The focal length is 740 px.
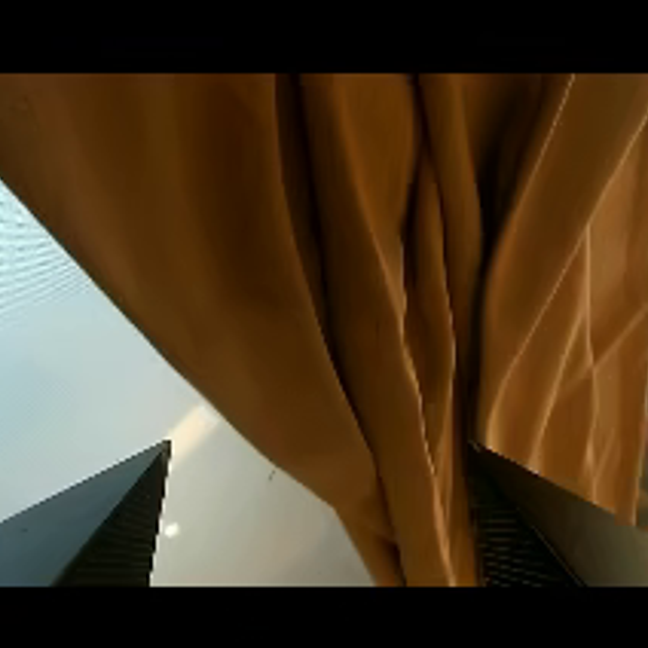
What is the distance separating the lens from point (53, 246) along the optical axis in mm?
152

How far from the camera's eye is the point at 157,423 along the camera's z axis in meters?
0.190

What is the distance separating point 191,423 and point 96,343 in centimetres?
4.1

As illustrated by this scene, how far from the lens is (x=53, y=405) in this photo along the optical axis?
6.52 inches

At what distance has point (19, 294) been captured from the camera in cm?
15.0

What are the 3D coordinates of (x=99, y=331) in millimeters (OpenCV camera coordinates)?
(-52, 2, 168)

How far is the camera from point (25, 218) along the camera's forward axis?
0.476ft

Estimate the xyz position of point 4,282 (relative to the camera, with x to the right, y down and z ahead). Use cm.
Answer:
(-6.5, -0.8, 14.7)

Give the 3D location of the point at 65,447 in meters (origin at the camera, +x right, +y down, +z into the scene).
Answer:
(-0.061, 0.030, 0.172)

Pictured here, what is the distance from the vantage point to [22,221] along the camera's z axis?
0.145 meters

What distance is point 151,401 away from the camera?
0.612ft

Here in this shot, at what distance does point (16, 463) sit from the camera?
16.3 centimetres

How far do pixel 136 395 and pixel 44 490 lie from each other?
0.102ft

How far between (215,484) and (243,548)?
33mm

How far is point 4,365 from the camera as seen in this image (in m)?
0.153
